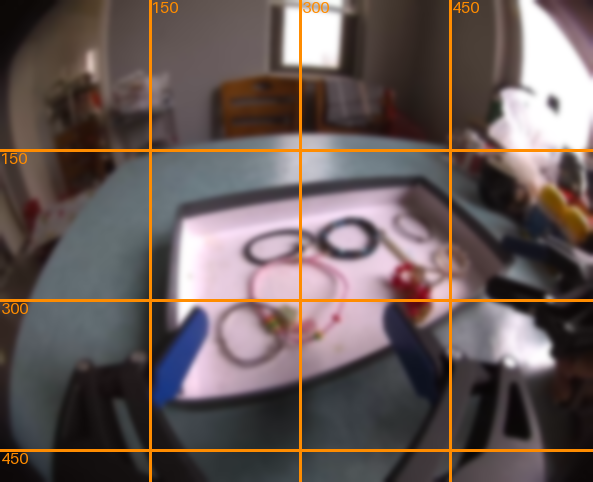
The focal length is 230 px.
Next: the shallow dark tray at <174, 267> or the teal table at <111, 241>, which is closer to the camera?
That's the shallow dark tray.
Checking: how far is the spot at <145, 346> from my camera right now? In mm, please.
Roughly 128 millimetres.
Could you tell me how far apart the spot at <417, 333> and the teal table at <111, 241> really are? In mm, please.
I'd say 306 millimetres.
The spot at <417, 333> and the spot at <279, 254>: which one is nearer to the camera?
The nearer one is the spot at <417, 333>.
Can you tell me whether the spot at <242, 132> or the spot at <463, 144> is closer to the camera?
The spot at <463, 144>, by the look of it.
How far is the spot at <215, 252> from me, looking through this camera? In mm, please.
Maybe 202 millimetres.
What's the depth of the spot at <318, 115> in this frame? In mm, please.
It's about 976 millimetres away.
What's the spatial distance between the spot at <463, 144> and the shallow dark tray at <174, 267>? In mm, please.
Roughly 617 millimetres.
